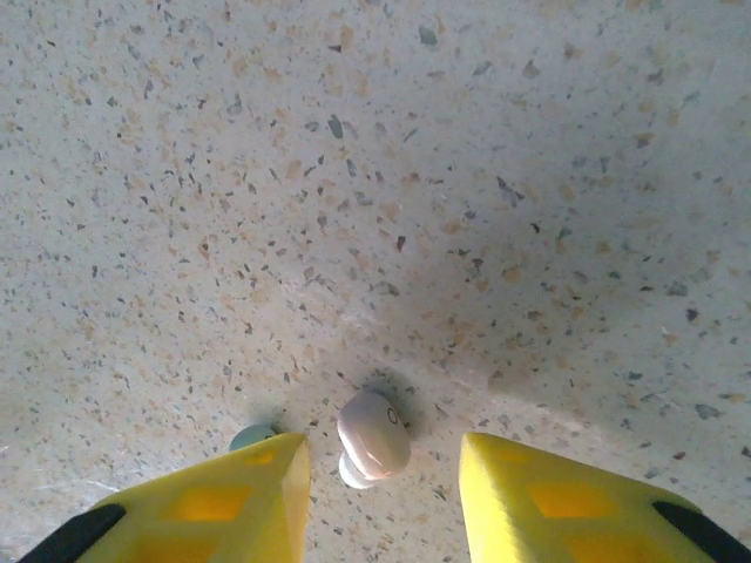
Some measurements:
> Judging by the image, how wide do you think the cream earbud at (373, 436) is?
0.017 meters
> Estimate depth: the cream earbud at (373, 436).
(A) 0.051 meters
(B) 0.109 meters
(B) 0.109 meters
